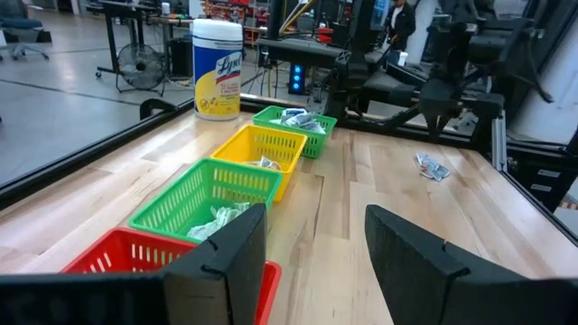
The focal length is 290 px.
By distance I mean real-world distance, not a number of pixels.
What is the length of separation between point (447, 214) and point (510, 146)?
37.1 centimetres

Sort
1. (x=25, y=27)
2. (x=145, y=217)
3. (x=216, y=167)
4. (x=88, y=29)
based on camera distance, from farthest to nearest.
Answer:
1. (x=88, y=29)
2. (x=25, y=27)
3. (x=216, y=167)
4. (x=145, y=217)

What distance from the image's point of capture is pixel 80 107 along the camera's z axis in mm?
2508

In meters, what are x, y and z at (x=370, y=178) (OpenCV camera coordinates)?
(0.148, 0.024, 0.548)

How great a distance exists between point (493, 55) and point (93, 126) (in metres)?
2.546

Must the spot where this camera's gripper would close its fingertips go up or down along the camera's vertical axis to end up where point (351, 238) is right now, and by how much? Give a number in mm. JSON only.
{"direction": "down", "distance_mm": 79}

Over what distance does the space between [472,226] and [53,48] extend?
17.597 feet

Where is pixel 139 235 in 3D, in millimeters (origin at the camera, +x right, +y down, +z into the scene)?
(-140, 64, 267)

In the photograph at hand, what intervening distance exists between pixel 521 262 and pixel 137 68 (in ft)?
11.798

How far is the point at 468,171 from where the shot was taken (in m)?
0.622

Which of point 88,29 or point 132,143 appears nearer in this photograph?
point 132,143

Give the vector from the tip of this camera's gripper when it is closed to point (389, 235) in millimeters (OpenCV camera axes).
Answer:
(19, 1, -24)

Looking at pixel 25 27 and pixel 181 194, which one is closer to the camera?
pixel 181 194

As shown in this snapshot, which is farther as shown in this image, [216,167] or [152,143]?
[152,143]

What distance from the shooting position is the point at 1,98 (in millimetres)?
2510

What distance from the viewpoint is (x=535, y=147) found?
2.271ft

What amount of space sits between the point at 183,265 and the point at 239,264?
13mm

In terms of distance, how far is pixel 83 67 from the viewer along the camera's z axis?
3.646 metres

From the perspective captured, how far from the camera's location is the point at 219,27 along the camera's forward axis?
0.635 metres

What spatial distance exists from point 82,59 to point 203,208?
15.697 feet

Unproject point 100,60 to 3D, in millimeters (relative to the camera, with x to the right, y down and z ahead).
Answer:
(-2580, -1430, 3913)

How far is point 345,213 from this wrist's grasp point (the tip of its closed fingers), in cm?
34.2

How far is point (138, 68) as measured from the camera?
315.0 cm

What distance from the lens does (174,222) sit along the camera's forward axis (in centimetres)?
34.1

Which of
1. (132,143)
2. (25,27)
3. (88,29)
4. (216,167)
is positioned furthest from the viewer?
(88,29)

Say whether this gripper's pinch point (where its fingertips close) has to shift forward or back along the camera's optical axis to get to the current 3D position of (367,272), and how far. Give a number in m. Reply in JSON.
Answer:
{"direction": "forward", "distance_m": 0.232}

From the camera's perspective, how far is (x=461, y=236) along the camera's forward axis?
42.2 cm
